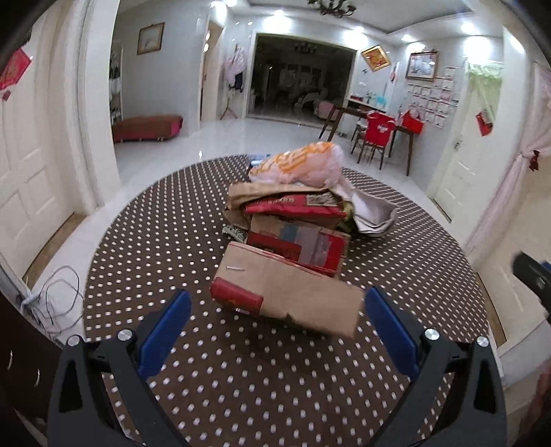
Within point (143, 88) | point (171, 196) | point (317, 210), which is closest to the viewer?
point (317, 210)

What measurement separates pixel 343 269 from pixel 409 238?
15.3cm

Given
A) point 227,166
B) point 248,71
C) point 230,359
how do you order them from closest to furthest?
point 230,359 → point 227,166 → point 248,71

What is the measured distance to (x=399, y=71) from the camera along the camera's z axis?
2.772 metres

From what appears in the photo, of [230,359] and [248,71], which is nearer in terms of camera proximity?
[230,359]

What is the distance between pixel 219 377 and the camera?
122 mm

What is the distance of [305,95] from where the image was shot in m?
4.522

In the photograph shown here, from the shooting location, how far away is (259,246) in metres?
0.204

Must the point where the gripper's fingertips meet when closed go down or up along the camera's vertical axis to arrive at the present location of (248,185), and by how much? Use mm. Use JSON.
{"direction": "up", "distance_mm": 77}

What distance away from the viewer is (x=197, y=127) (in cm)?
302.3

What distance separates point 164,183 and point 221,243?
18.2 centimetres

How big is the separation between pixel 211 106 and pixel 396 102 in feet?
11.900

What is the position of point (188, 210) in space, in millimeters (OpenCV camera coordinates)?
(-121, -26, 271)

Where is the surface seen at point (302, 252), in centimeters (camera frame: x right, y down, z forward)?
(2.4, 2.2, 20.0)

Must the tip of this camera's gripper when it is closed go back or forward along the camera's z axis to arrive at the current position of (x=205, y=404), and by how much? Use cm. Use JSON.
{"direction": "back", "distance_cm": 2.8}

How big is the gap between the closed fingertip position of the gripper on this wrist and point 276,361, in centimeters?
6.7

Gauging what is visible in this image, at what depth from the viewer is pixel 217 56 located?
2.876 metres

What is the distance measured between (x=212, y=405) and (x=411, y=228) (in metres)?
0.365

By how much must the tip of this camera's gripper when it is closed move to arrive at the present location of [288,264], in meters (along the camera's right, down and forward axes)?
(0.008, -0.011, 0.011)

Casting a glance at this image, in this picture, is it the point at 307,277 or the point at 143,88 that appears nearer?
the point at 307,277

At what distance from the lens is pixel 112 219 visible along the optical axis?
1.220 meters

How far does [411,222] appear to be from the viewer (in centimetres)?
32.6

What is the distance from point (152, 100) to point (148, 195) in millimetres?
3395

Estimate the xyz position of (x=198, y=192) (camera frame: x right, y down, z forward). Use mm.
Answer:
(-121, -57, 308)

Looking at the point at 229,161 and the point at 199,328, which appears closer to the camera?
the point at 199,328

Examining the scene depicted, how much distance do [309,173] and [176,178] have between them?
234mm

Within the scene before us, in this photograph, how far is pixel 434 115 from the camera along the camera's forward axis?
2082 mm
